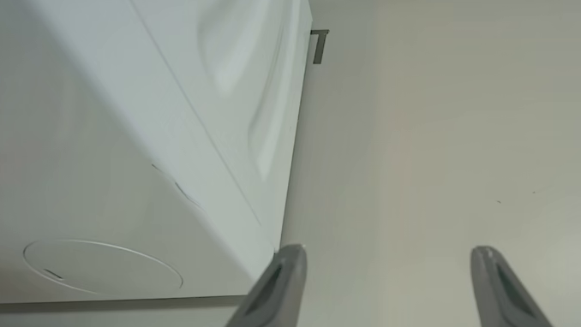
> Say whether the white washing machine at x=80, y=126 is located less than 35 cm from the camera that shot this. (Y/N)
Y
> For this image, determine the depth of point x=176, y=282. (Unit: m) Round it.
0.34 m
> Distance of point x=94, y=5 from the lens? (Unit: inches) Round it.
8 in
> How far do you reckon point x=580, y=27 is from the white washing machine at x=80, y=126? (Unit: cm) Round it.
60 cm
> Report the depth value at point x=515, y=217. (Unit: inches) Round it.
14 in
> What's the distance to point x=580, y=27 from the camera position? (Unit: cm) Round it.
53 cm
